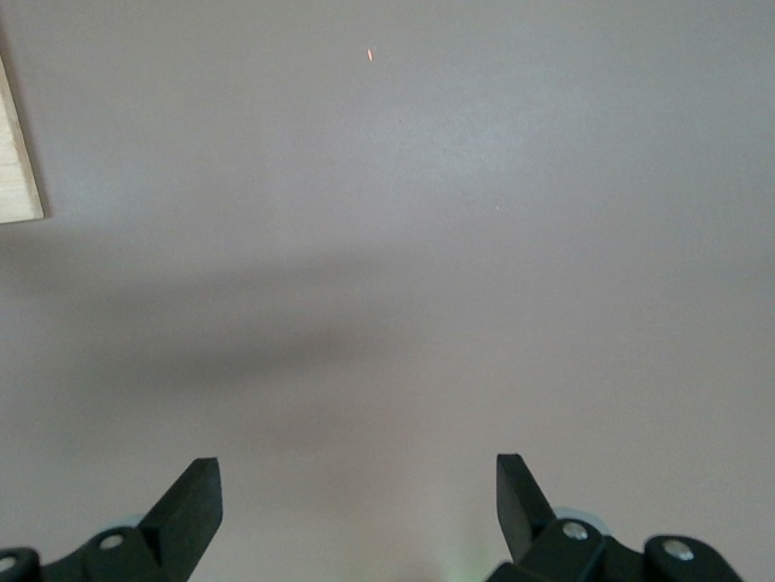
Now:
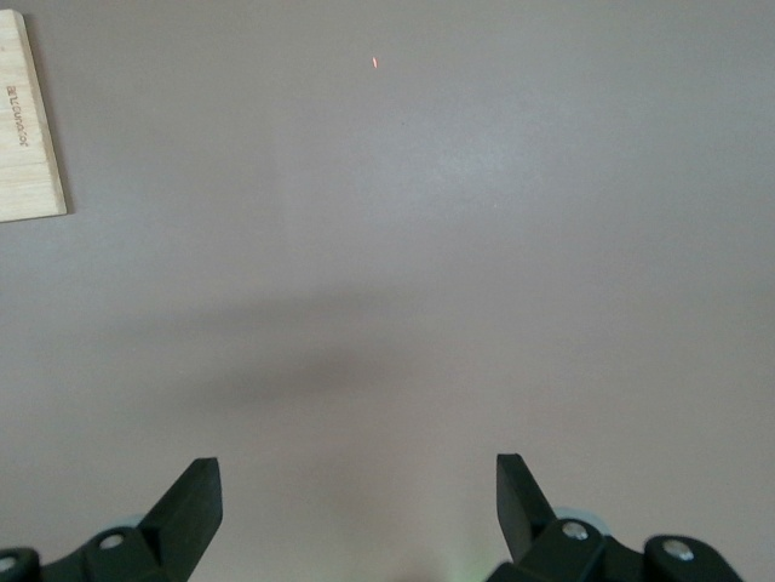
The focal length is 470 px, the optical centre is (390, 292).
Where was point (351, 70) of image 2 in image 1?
[345, 64]
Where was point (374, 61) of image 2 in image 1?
[370, 53]
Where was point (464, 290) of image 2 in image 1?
[464, 296]
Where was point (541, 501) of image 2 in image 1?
on the gripper
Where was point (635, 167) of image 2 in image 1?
[644, 168]
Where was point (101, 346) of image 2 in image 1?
[85, 355]
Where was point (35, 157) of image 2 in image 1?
[6, 157]
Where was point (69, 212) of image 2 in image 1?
[46, 216]
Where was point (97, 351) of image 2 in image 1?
[82, 360]
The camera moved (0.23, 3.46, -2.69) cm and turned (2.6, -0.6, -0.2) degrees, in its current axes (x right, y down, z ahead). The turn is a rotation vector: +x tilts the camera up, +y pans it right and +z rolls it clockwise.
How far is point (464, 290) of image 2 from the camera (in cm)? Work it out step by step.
In image 1: (464, 296)
Lens distortion: small
Without the rotation = (464, 296) rotated by (-2.6, 0.6, 0.2) degrees = (469, 318)
Parallax in y = 318 − 290 = 28 px
Pixels from centre = 318 − 292 = 26 px
Depth = (focal length × move down − pixels from centre × move ahead) / parallax = (470 × 3.46 − 26 × (-2.69)) / 28 = (1626.2 − (-69.94)) / 28 = 1696.14 / 28 = 60.6 cm
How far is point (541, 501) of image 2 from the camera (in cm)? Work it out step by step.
In image 1: it moves with the camera, so can't triangulate
Depth ≈ 11.7 cm
